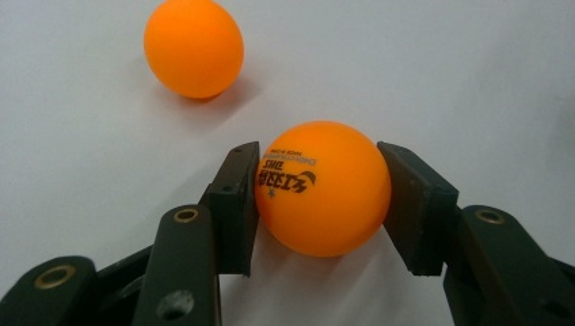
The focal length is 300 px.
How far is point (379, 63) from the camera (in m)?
0.156
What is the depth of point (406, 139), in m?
0.132
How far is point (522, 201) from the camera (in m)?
0.120
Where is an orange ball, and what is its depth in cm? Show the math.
Location: (193, 35)
Opposite edges: (144, 49), (243, 49)
Apparent span = 243 - 144 = 99 px
True span ~ 3.8 cm
Depth = focal length * true span / apparent span = 300 * 3.8 / 99 = 11.5 cm
